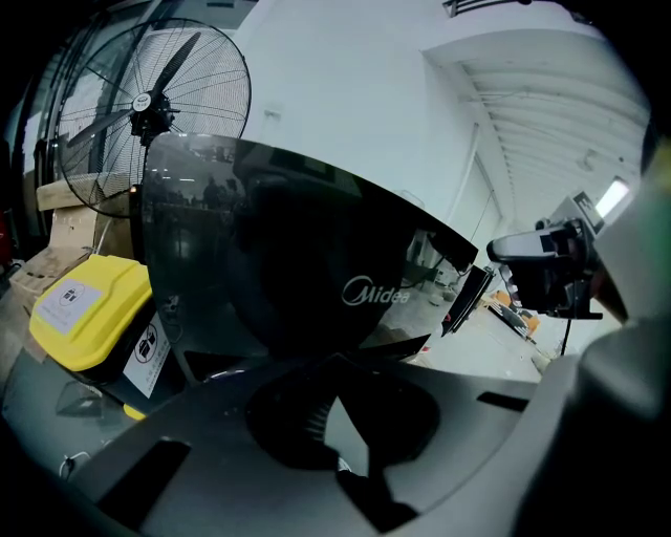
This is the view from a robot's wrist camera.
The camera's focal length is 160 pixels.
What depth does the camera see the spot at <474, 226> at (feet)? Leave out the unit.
7.6

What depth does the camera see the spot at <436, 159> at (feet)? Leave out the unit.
4.0

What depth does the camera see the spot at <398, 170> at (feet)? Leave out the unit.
3.7

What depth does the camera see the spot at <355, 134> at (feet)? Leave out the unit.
2.8

